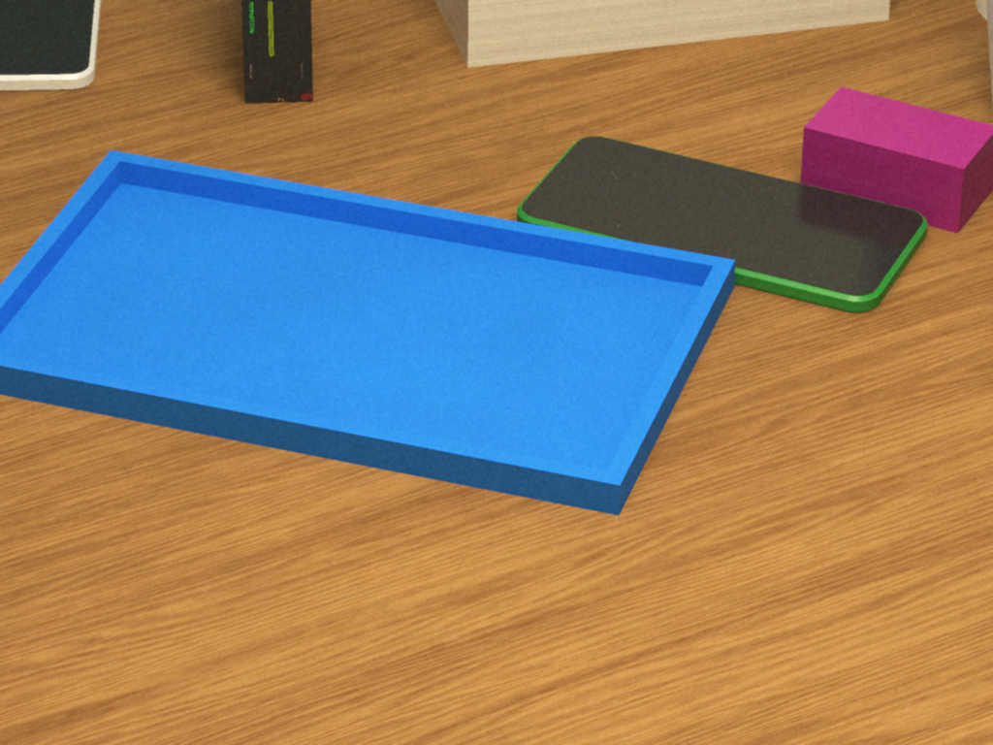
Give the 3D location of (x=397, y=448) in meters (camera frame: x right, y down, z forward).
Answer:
(-0.038, 0.029, 1.391)

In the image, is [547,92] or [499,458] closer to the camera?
[499,458]

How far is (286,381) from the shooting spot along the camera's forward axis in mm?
1442

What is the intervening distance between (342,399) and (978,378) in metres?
0.251

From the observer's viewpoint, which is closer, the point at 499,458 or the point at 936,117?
the point at 499,458

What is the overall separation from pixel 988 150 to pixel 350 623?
1.296 feet

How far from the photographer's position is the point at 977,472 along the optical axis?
1400mm

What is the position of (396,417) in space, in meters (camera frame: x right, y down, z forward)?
(-0.039, 0.017, 1.422)

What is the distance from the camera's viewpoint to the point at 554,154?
159.6cm

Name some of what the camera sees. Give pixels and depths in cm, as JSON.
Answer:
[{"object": "tray", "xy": [360, 329], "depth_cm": 147.4}, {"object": "phone", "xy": [732, 220], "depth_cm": 153.6}]

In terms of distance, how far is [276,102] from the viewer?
1.632m

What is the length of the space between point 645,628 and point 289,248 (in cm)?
28.7

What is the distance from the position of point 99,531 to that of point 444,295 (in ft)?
0.667

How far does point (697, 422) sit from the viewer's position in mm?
1426

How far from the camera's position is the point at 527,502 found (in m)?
1.381

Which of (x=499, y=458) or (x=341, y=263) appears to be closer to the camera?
(x=499, y=458)

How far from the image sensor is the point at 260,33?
5.287ft

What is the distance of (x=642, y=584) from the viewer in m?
1.339
